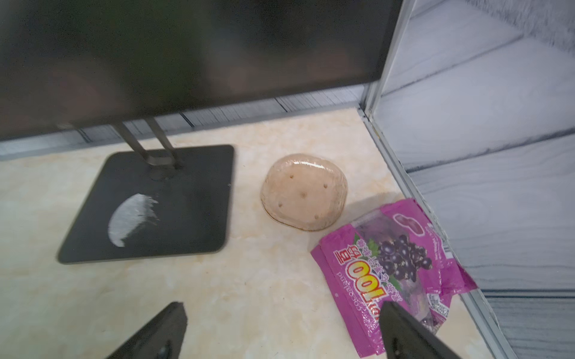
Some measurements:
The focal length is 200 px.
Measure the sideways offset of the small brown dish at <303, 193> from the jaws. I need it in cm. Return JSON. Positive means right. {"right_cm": 3.0}
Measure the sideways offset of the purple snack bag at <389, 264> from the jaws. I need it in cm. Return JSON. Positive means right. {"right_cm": 11.7}
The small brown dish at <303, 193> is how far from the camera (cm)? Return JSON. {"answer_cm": 33.7}
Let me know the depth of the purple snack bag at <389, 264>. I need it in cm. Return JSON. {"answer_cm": 22.8}
